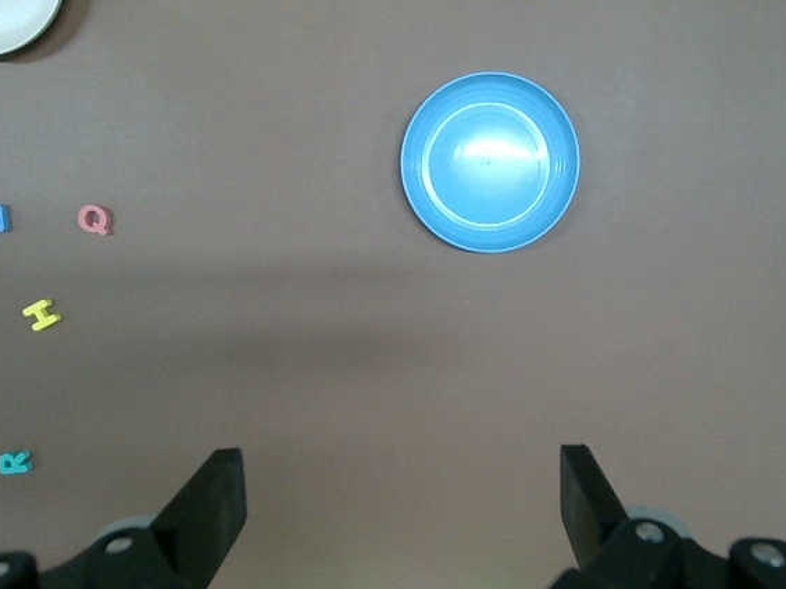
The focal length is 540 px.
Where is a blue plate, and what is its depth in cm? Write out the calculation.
Position in the image: (489, 164)
Endpoints: (490, 72), (490, 252)
Apparent span = 252 - 72 = 180 px
Physical span ≈ 19.7 cm
Distance = focal length * physical span / apparent span = 540 * 19.7 / 180 = 59.1 cm
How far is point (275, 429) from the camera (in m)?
0.655
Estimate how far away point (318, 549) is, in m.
0.674
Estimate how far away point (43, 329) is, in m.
0.638
